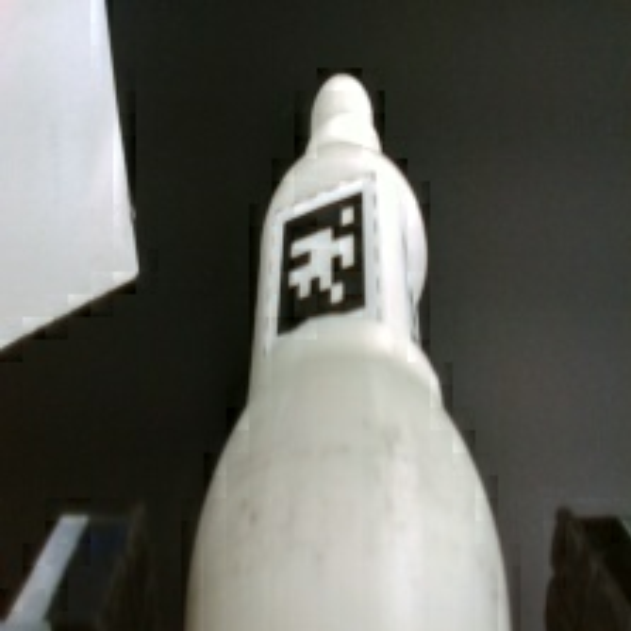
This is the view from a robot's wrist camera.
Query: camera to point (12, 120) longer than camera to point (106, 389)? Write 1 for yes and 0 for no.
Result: 1
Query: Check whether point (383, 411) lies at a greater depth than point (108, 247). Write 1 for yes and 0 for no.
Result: 0
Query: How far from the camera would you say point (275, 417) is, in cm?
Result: 7.6 cm
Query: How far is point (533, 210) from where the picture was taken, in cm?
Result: 15.3 cm
